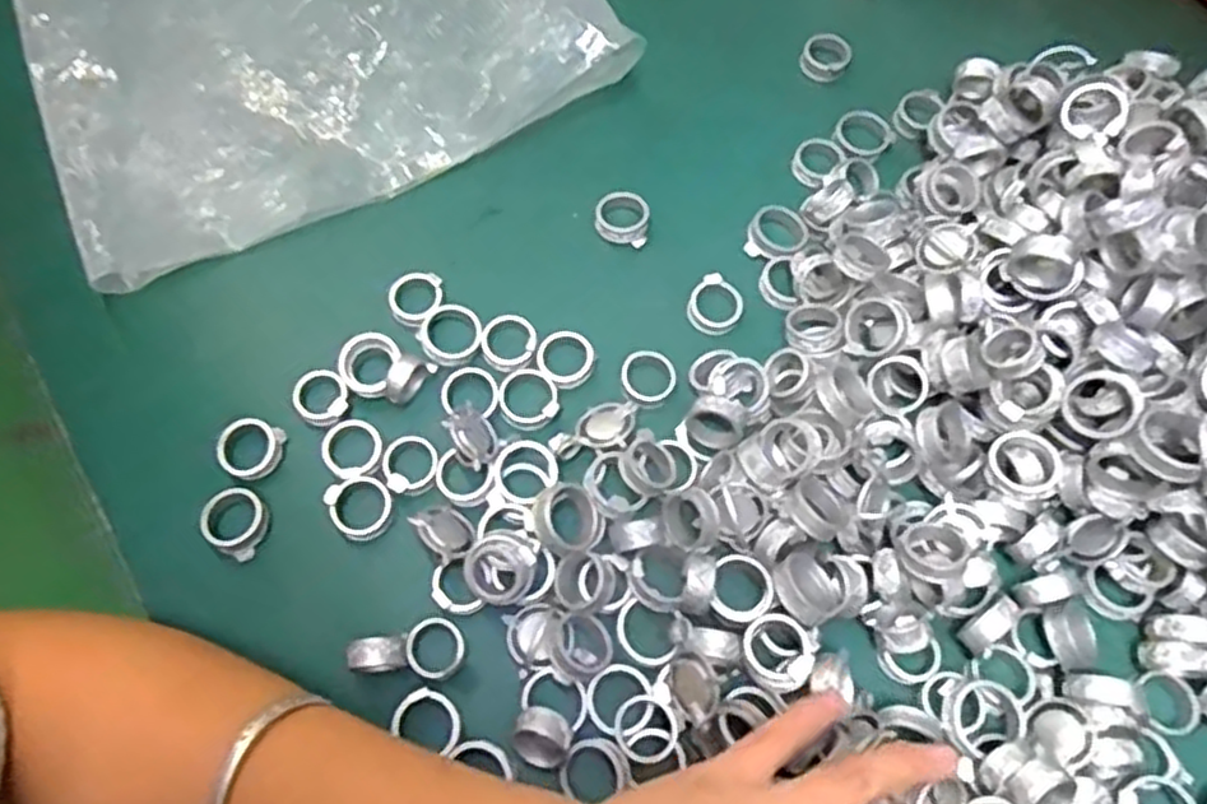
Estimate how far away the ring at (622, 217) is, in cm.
43.0
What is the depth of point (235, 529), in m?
0.358
